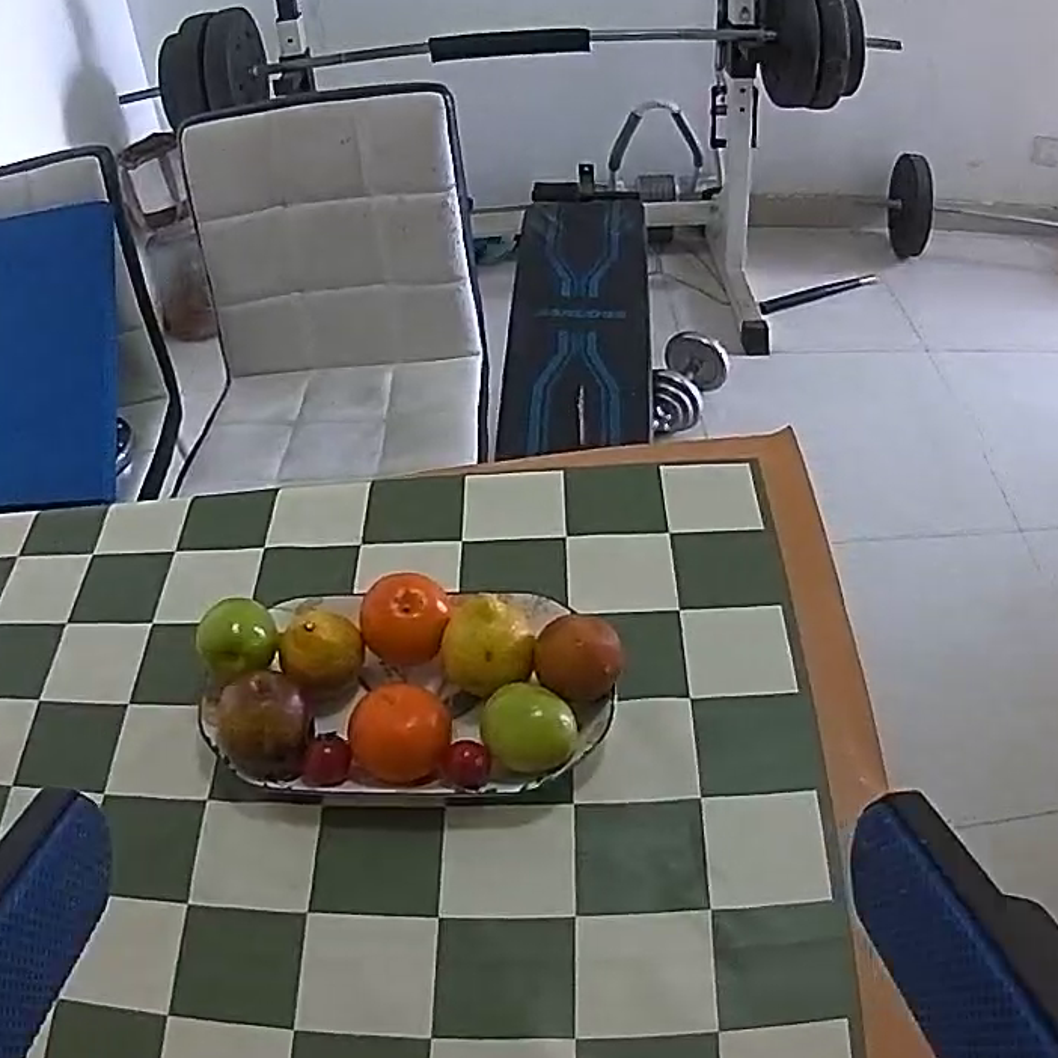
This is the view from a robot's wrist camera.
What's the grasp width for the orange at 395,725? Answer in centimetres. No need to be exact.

About 6 centimetres

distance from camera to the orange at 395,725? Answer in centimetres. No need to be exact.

About 56 centimetres

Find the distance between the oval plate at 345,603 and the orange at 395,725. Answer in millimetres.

About 137 millimetres

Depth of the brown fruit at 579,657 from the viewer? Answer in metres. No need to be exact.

About 0.57 metres

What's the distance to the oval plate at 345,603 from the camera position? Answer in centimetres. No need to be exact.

About 67 centimetres

